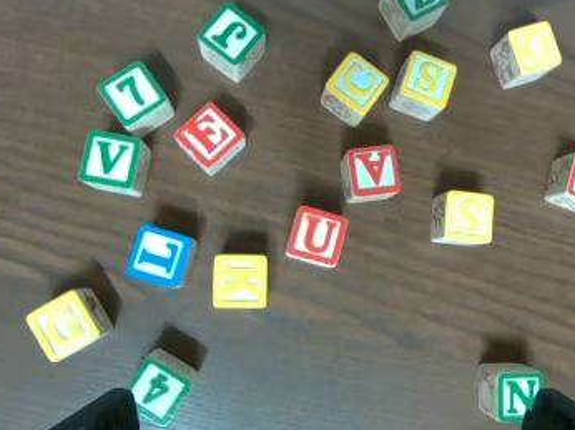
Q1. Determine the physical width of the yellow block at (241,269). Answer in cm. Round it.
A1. 3 centimetres

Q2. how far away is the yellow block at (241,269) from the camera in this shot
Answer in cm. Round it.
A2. 31 centimetres

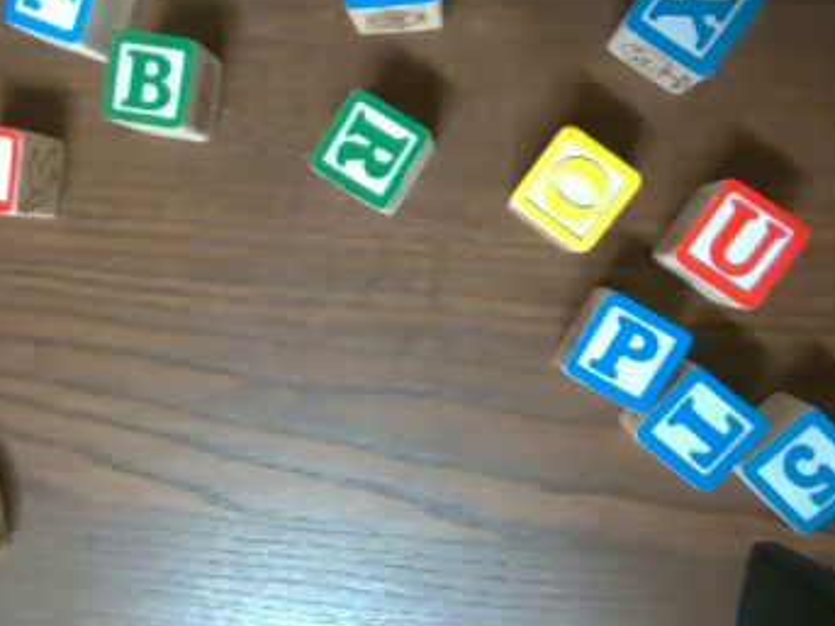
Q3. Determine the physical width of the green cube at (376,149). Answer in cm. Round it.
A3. 3 centimetres

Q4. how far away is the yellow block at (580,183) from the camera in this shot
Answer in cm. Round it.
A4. 25 centimetres

